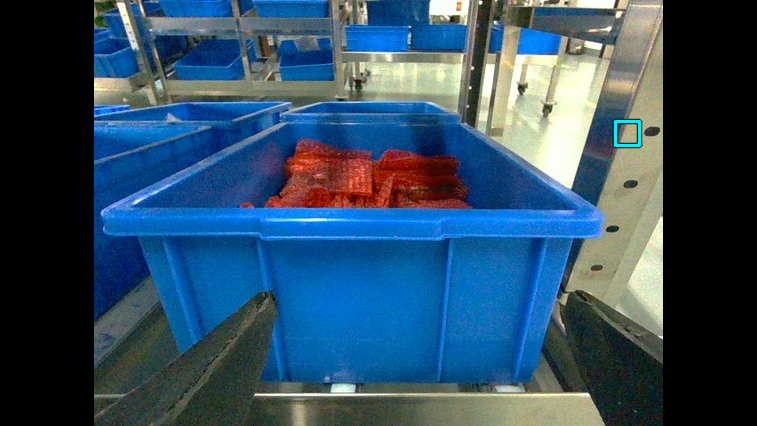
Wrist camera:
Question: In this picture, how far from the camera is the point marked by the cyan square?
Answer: Roughly 30.6 centimeters from the viewpoint.

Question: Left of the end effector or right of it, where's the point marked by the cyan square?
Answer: The answer is right.

